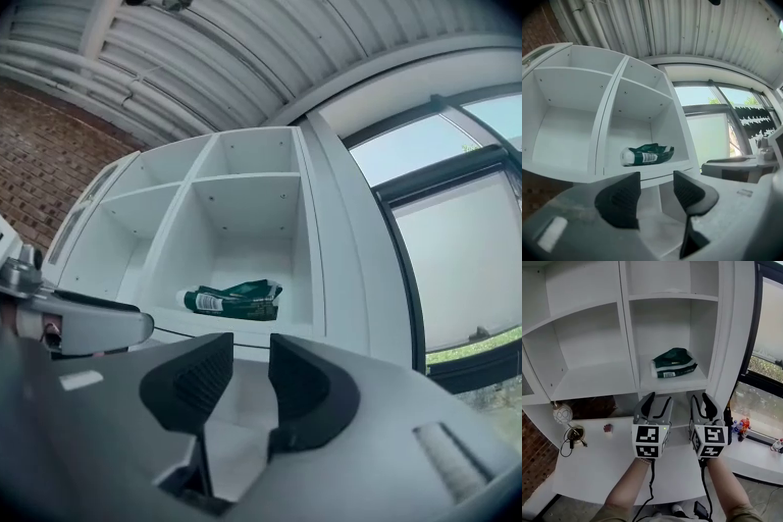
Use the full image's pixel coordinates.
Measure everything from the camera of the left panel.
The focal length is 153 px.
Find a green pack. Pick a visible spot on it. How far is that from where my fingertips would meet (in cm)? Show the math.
Where the fingertips would meet: pixel (241, 330), depth ≈ 10.7 cm
Green pack: pixel (231, 299), depth ≈ 21.9 cm
Ahead = object depth - fingertip depth = 21.9 - 10.7 = 11.2 cm
Right of the fingertips ≈ -2.2 cm
Down from the fingertips ≈ 0.7 cm
Distance = √(ahead² + right² + down²) = √(11.2² + (-2.2)² + 0.7²) = 11.4 cm
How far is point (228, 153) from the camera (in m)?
0.532
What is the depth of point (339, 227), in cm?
42.7
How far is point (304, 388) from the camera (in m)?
0.064
